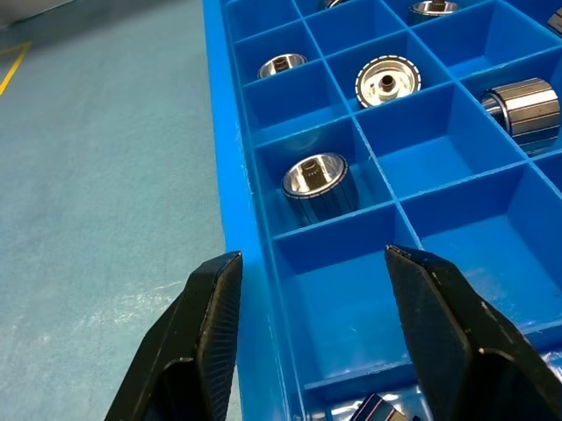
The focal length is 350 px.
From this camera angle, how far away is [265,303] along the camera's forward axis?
0.107m

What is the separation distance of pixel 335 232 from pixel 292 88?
11.0 centimetres

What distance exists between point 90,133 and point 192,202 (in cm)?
16.2

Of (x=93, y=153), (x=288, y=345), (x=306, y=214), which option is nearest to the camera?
(x=288, y=345)

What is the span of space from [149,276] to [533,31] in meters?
0.246

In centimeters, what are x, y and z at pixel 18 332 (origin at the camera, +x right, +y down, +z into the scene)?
(-16.2, 7.4, 21.0)

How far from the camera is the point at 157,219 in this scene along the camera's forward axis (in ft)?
0.755

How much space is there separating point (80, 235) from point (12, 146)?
18.7cm

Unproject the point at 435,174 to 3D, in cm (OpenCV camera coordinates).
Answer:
(7.9, -2.0, 17.4)

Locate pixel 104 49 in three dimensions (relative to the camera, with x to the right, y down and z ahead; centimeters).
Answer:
(-21.6, -20.2, 41.8)

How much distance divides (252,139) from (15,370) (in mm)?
190

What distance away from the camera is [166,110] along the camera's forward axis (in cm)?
30.1

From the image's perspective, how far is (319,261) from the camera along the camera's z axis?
0.510 feet

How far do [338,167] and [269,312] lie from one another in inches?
3.28

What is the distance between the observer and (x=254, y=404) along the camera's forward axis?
0.092 m

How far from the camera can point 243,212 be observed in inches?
5.02

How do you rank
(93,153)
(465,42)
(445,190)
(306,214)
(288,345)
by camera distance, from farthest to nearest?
(93,153) → (465,42) → (306,214) → (445,190) → (288,345)

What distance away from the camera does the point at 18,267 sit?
0.797ft

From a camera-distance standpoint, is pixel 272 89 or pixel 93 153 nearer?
pixel 272 89

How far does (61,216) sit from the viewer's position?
0.262m

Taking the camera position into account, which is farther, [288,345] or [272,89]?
[272,89]

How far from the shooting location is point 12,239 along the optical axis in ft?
0.864
